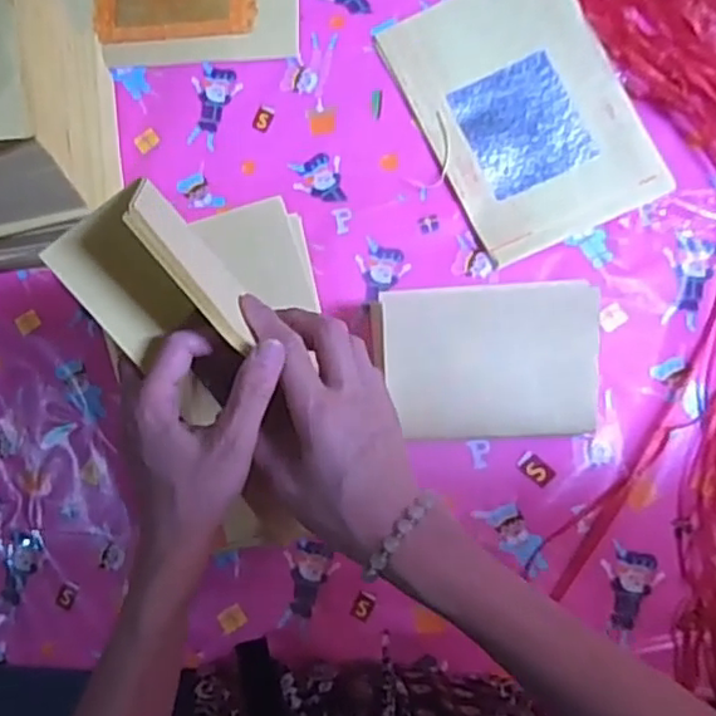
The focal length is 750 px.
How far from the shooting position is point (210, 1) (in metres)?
0.678

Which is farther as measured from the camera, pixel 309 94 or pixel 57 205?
pixel 309 94

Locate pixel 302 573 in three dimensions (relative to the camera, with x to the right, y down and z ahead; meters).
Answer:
(-0.050, 0.178, 0.625)

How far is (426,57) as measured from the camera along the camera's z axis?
0.687m

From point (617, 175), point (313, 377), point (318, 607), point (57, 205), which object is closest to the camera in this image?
point (313, 377)

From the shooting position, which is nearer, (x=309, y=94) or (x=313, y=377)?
(x=313, y=377)

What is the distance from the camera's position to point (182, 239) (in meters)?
0.438

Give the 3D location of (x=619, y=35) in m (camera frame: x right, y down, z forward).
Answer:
(0.212, -0.273, 0.685)

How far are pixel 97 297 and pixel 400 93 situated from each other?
0.379m

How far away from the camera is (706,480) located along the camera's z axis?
2.141 ft

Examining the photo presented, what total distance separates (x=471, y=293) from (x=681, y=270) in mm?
194

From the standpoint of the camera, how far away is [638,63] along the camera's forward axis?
681 millimetres

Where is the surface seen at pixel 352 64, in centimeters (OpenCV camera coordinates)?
(-0.9, -26.3, 68.0)

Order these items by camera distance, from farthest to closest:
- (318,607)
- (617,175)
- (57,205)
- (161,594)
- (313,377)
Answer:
(617,175) → (318,607) → (57,205) → (313,377) → (161,594)

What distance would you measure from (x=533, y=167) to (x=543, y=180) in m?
0.014

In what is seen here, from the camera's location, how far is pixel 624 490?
0.648 meters

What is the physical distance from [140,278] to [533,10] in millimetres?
454

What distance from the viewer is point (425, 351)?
1.942ft

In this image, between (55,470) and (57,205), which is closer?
(57,205)

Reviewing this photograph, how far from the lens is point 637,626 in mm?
637

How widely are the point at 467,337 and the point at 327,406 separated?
8.60 inches

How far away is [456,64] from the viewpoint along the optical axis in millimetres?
688

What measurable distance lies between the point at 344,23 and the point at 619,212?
29.0 cm
